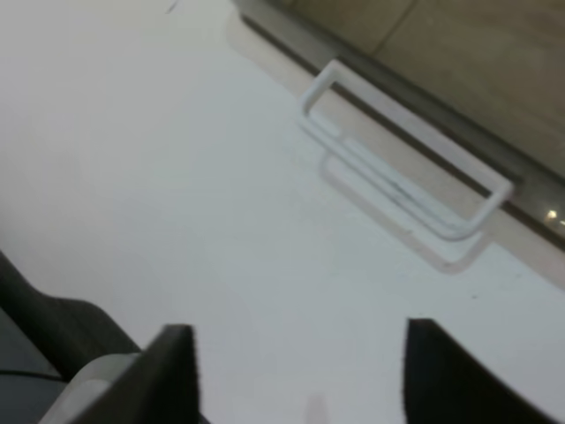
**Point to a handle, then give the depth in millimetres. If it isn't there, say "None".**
(402, 169), 257 millimeters

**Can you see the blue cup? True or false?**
false

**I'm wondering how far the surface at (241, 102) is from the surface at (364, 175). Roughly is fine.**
82 millimeters

